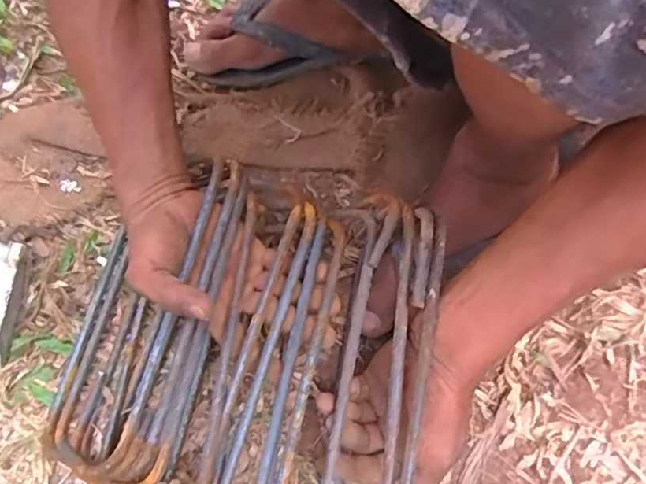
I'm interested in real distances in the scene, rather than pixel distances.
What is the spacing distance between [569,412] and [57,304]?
417mm

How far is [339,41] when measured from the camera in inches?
20.57

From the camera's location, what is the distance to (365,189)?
1.645ft

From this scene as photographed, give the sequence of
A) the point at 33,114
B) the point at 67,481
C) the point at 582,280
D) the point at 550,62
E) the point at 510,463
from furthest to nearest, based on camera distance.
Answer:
1. the point at 33,114
2. the point at 510,463
3. the point at 67,481
4. the point at 582,280
5. the point at 550,62

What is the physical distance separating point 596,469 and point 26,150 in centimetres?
53.9

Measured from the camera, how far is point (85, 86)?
0.35 m

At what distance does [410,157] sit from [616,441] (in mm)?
277

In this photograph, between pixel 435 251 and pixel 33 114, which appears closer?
pixel 435 251

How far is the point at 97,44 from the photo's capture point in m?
0.34

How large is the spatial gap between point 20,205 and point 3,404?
173mm

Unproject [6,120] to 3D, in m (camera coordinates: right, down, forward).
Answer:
(-0.298, -0.115, 0.478)

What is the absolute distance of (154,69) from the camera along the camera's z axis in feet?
1.20

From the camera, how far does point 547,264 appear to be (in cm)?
33.3

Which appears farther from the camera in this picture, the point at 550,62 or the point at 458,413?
the point at 458,413

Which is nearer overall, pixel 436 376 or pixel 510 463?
pixel 436 376

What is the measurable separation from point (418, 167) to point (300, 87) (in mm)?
138

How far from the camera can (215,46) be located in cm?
51.7

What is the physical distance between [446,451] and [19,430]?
12.10 inches

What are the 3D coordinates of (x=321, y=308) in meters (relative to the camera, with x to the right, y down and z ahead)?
(-0.003, 0.047, 0.376)

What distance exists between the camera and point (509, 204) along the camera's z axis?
0.44m

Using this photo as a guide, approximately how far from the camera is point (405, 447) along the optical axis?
33.0cm

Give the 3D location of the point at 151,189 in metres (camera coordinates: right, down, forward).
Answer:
(-0.123, -0.037, 0.374)

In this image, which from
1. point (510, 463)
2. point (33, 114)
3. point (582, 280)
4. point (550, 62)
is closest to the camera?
point (550, 62)
